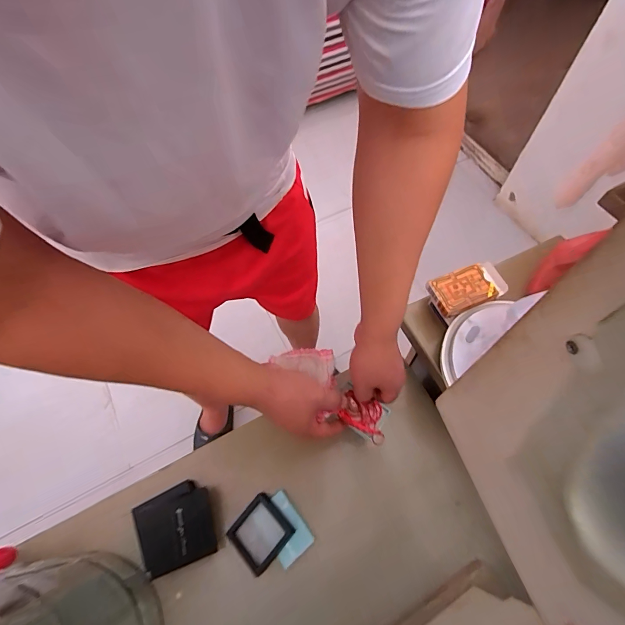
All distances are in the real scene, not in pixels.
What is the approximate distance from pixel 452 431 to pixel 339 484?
396mm

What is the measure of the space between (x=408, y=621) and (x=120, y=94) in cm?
64.9

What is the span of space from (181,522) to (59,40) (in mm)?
517

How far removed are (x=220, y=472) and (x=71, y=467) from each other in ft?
2.163

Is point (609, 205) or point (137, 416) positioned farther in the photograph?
point (137, 416)

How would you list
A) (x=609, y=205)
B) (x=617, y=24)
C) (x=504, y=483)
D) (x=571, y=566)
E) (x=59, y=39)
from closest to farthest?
(x=59, y=39), (x=571, y=566), (x=504, y=483), (x=609, y=205), (x=617, y=24)

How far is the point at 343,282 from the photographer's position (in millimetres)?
1506

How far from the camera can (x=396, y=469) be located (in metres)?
0.650

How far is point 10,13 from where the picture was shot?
137 millimetres

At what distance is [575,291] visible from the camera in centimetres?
15.4

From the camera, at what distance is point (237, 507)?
2.105 ft

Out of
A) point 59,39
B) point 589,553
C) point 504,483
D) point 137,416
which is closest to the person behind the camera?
point 59,39

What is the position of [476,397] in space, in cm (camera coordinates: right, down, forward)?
(12.3, 6.3, 25.9)

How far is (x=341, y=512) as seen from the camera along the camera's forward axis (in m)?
0.625

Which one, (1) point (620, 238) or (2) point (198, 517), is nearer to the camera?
(1) point (620, 238)

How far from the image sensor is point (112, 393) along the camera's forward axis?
48.79 inches

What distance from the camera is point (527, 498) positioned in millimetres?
238

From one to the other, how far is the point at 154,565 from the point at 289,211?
1.685 feet

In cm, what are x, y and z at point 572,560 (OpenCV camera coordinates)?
(15.9, 15.0, 21.0)

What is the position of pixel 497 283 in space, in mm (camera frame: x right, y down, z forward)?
(281, -44, 517)

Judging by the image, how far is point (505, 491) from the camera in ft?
0.868

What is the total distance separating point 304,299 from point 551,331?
62.0 centimetres

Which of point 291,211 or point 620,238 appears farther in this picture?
point 291,211
